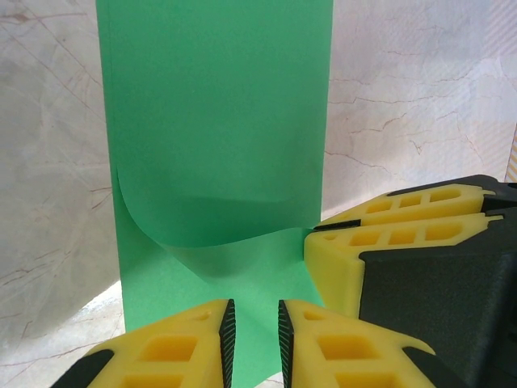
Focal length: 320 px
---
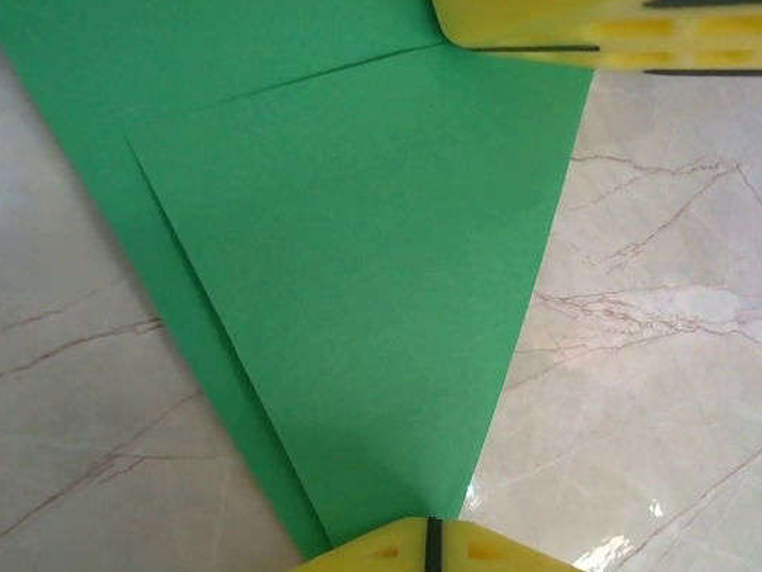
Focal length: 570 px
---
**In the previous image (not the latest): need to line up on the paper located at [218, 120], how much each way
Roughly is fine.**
1 inch to the left, 2 inches up

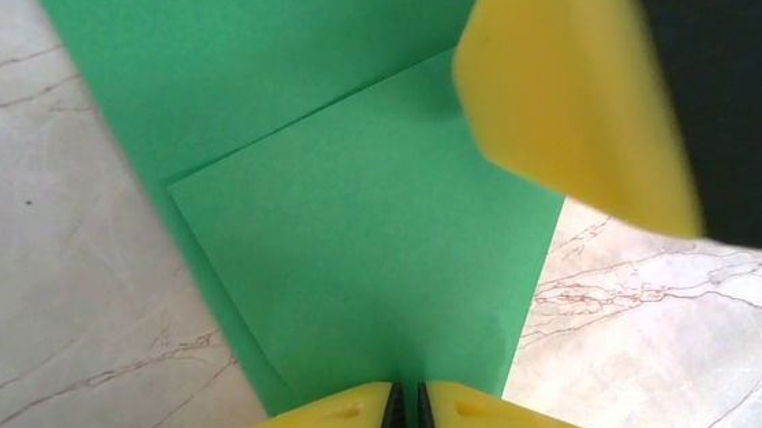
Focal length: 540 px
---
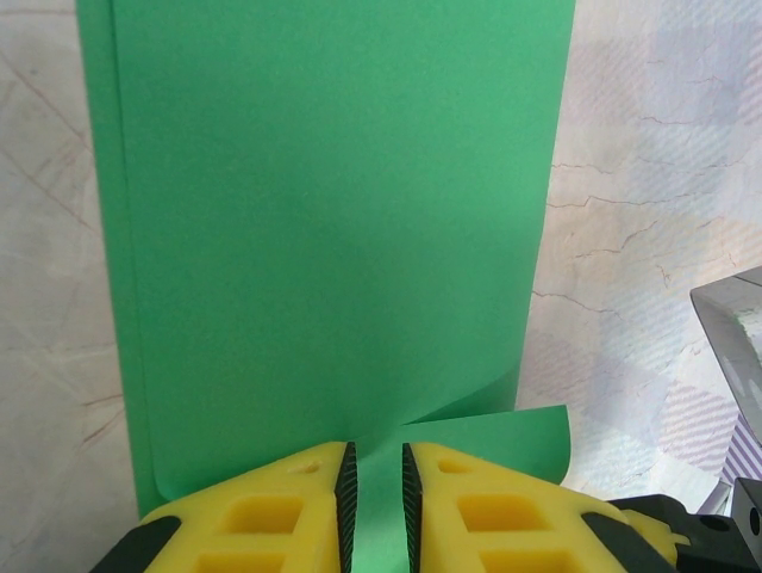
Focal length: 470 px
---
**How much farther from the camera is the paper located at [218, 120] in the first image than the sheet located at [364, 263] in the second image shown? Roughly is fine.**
1 inch

